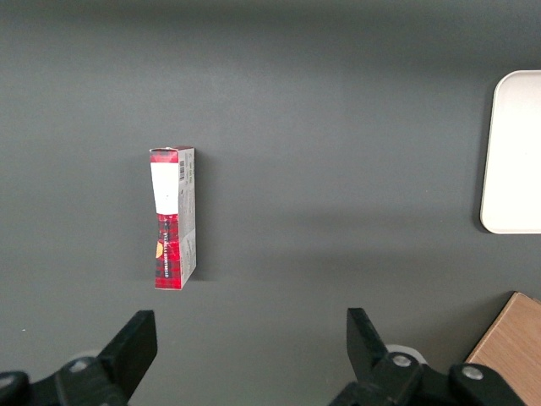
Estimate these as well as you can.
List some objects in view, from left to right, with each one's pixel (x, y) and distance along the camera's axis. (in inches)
- red and white box: [172, 168]; 16.9 in
- white tray: [511, 203]; 21.5 in
- brown wooden block: [511, 345]; 21.2 in

